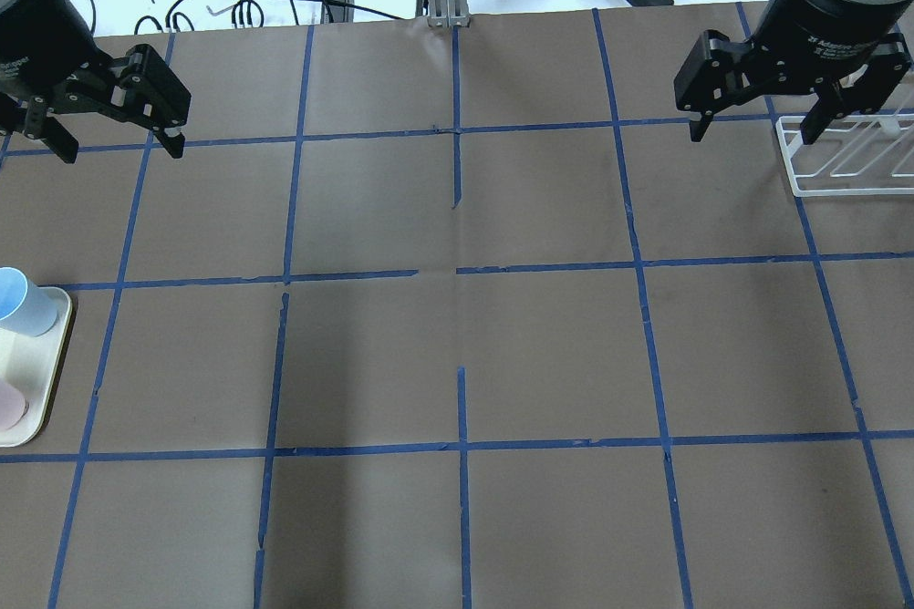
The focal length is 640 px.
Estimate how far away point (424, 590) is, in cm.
71.9
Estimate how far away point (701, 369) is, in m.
0.807
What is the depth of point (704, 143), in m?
0.950
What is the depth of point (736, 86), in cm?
48.2
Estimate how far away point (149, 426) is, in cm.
81.4
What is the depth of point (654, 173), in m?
0.935
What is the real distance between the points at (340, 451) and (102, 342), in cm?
36.9
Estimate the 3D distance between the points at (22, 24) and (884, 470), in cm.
92.9
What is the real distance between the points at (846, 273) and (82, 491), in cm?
102.6
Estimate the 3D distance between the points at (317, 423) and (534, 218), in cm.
40.9
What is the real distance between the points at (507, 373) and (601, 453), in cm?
15.0
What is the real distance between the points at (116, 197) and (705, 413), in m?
0.888
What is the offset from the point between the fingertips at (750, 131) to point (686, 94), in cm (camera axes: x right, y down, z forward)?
-7.5, -1.6, -5.5
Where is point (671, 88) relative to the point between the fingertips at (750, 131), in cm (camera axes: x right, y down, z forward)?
-8.3, -2.2, -4.7
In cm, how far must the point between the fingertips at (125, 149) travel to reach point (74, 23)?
13.5
